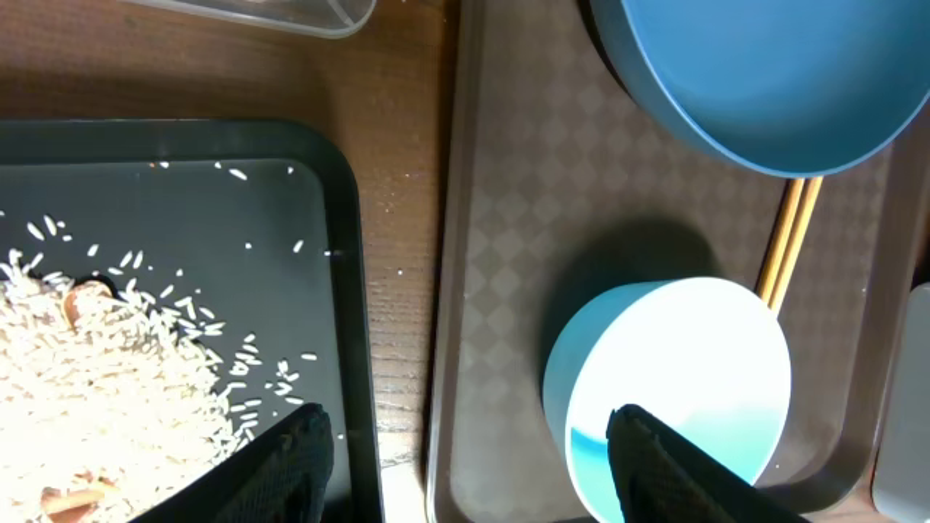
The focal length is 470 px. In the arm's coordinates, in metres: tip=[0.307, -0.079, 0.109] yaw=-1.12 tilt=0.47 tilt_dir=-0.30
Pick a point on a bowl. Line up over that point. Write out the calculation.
Bowl: at (673, 347)
Where the gripper would land: (378, 309)
Gap right in the image ~ 0.150 m
Gap up in the image ~ -0.028 m
Image right, in the arm's axes = (cos(yaw), sin(yaw)) = (cos(-1.12), sin(-1.12)) = (0.436, -0.900)
Image up, in the arm's axes = (-sin(yaw), cos(yaw)) = (0.900, 0.436)
Move = gap right * image right + gap up * image up = 0.150 * (0.436, -0.900) + (-0.028) * (0.900, 0.436) = (0.040, -0.147) m
Target = tip + move = (0.307, -0.079) + (0.040, -0.147) = (0.347, -0.226) m
Length of the move = sqrt(0.040**2 + (-0.147)**2) = 0.152 m
Already lined up (within 0.02 m)? 0.152 >= 0.02, so no
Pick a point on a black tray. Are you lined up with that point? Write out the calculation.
Black tray: at (85, 175)
Where the gripper would land: (378, 309)
Gap right in the image ~ -0.102 m
Gap up in the image ~ 0.055 m
Image right, in the arm's axes = (cos(yaw), sin(yaw)) = (cos(-1.12), sin(-1.12)) = (0.436, -0.900)
Image up, in the arm's axes = (-sin(yaw), cos(yaw)) = (0.900, 0.436)
Move = gap right * image right + gap up * image up = -0.102 * (0.436, -0.900) + 0.055 * (0.900, 0.436) = (0.005, 0.116) m
Target = tip + move = (0.307, -0.079) + (0.005, 0.116) = (0.312, 0.037) m
Length of the move = sqrt(0.005**2 + 0.116**2) = 0.116 m
Lined up (within 0.02 m)? 0.116 >= 0.02, so no
